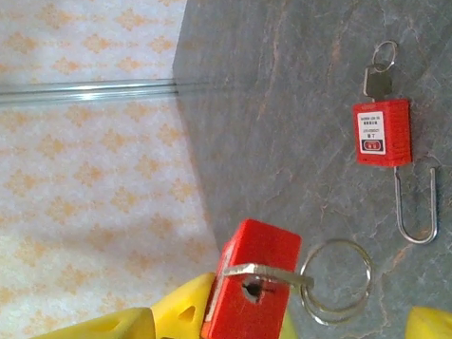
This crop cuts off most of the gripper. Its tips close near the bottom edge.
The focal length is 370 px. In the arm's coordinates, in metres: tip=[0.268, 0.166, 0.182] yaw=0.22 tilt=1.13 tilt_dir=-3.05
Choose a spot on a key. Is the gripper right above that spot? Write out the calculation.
Key: pixel (266, 274)
Going straight down, the gripper lands: right of the image
Error right in the image ≈ -0.024 m
Error up in the image ≈ -0.001 m
Image right, in the arm's axes = (cos(yaw), sin(yaw)) = (cos(0.22), sin(0.22)) = (0.976, 0.218)
Image up, in the arm's axes = (-sin(yaw), cos(yaw)) = (-0.218, 0.976)
Move = error right × image right + error up × image up = -0.024 × (0.976, 0.218) + (-0.001) × (-0.218, 0.976) = (-0.023, -0.006) m
New position = tip + move = (0.268, 0.166) + (-0.023, -0.006) = (0.245, 0.160) m
Distance to move = √((-0.023)² + (-0.006)²) = 0.024 m
Lined up (within 0.02 m)? 0.024 ≥ 0.02, so no
